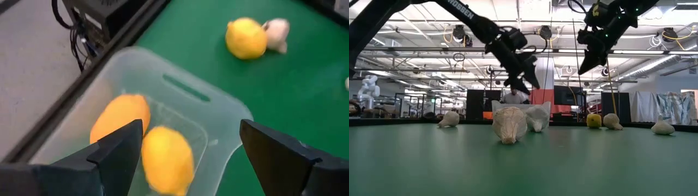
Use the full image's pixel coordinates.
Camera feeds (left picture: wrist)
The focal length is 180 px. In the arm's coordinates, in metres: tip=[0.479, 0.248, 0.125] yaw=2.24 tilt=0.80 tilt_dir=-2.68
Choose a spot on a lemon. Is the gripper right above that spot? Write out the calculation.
Lemon: at (245, 37)
Spot straight below the gripper: (171, 149)
Error right in the picture ≈ 0.107 m
Error up in the picture ≈ 0.163 m
Picture right, in the arm's axes = (cos(yaw), sin(yaw)) = (cos(2.24), sin(2.24)) = (-0.620, 0.784)
Picture up, in the arm's axes = (-sin(yaw), cos(yaw)) = (-0.784, -0.620)
Move = error right * picture right + error up * picture up = 0.107 * (-0.620, 0.784) + 0.163 * (-0.784, -0.620) = (-0.194, -0.017) m
New position = tip + move = (0.479, 0.248) + (-0.194, -0.017) = (0.285, 0.231) m
Length of the move = sqrt((-0.194)^2 + (-0.017)^2) = 0.195 m
Lined up (within 0.02 m)? 0.195 >= 0.02, so no
